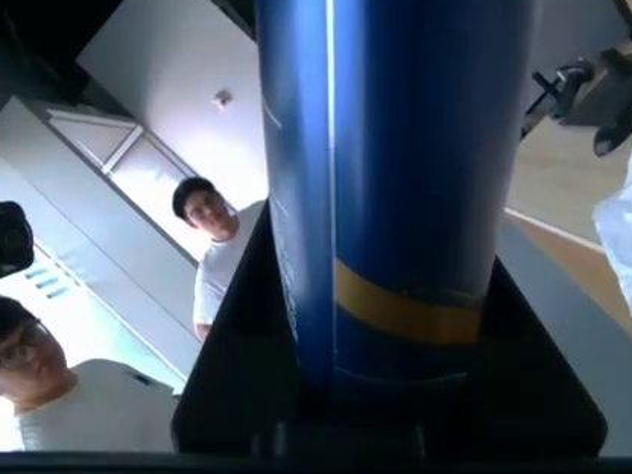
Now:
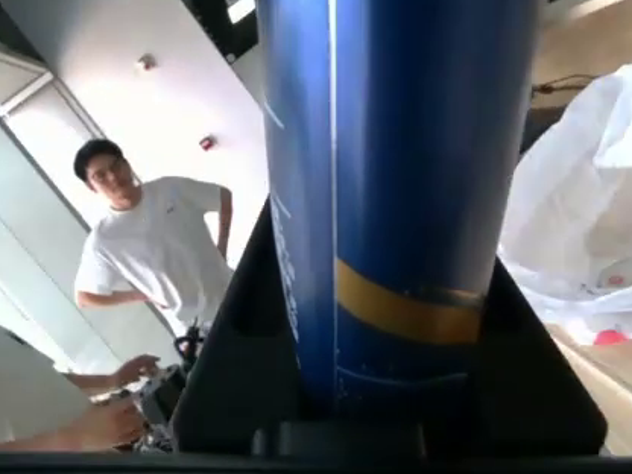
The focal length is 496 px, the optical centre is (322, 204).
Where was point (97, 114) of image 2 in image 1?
[187, 156]
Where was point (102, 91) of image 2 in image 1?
[188, 133]
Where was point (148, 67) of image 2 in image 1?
[224, 102]
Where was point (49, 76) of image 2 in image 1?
[140, 129]
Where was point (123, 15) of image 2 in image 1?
[195, 59]
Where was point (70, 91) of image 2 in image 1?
[160, 140]
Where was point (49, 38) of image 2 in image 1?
[135, 95]
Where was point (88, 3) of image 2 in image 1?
[163, 55]
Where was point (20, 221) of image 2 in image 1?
[137, 266]
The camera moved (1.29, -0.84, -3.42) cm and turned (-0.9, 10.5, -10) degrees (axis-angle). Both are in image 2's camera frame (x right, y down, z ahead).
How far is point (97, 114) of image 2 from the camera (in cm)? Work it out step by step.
Match in image 1: (187, 156)
Lens distortion: small
With the camera's turn undone = (187, 156) rotated by (0.9, -10.5, 10) degrees = (95, 112)
Parallax in x = 95 - 97 = -2 px, too small to triangulate
Estimated depth ~ 356.8 cm
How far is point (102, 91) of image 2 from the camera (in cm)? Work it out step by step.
Match in image 1: (188, 133)
Lens distortion: small
With the camera's turn undone = (188, 133) rotated by (0.9, -10.5, 10) degrees = (101, 88)
Parallax in y = 88 - 91 = -3 px, too small to triangulate
Estimated depth ~ 355.1 cm
